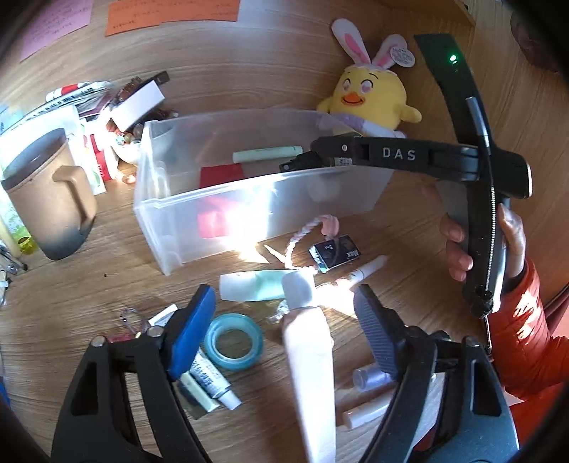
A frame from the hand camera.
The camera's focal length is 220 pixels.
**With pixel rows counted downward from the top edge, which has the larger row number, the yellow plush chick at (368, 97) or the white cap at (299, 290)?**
the white cap

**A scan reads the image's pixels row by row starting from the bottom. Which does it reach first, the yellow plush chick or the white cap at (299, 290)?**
the white cap

